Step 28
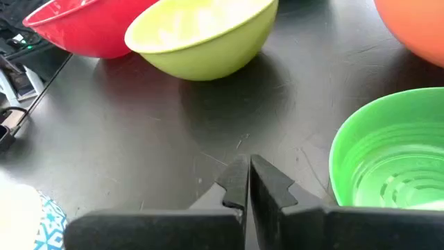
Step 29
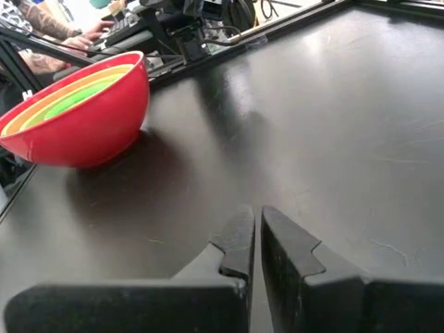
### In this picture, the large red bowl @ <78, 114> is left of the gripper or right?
Left.

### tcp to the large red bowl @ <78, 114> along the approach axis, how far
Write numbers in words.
Twenty-eight centimetres.

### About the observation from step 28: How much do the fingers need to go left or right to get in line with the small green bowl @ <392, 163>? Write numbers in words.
Nine centimetres to the right.

